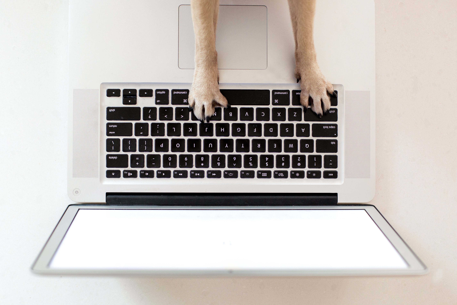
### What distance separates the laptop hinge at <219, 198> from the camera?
35.6 centimeters

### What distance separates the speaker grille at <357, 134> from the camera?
35.7 centimeters

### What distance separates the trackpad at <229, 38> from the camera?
35.9 centimeters

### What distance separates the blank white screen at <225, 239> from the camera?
32.3 centimeters

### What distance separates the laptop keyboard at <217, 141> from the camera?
35.5 centimeters

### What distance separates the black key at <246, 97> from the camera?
35.5 centimeters

